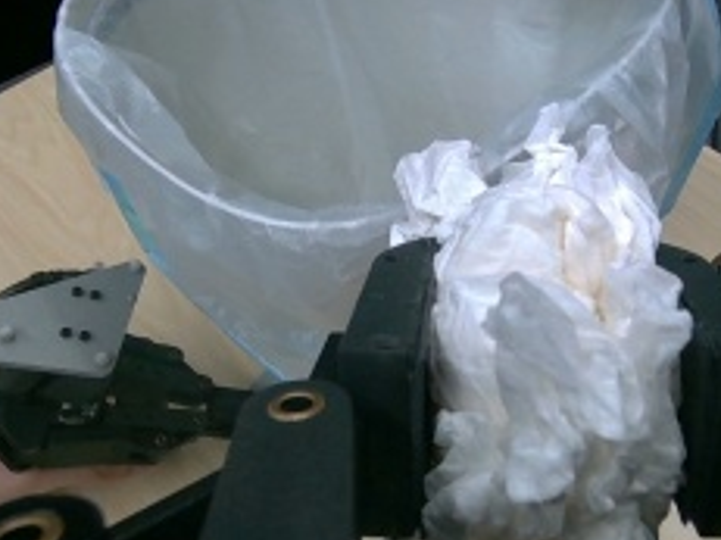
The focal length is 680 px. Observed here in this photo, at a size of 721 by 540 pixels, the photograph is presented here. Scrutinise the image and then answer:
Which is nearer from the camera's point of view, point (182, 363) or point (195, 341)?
point (182, 363)

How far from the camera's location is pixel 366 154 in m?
0.383

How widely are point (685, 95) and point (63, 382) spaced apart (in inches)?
11.42

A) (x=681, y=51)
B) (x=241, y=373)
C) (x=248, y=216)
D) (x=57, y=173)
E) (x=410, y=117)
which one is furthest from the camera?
(x=57, y=173)

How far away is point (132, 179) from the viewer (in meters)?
0.220

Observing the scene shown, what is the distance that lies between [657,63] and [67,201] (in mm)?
460

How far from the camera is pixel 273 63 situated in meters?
0.336

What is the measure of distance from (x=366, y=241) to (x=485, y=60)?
0.658ft

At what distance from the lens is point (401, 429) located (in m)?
0.073

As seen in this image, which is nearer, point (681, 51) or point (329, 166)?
point (681, 51)

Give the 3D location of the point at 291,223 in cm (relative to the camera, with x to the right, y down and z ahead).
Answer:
(-1.7, -1.2, 18.4)

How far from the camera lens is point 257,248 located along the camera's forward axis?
19.2 cm

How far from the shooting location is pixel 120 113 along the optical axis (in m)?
0.233

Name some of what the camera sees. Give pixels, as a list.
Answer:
- crumpled white tissue wad (550, 344)
- clear liner bag (332, 76)

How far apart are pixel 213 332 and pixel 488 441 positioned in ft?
1.315

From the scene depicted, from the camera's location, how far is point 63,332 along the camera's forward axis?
30.9 centimetres

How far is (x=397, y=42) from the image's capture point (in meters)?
0.348

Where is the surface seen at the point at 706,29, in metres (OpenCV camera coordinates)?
(0.124, -0.086, 0.224)
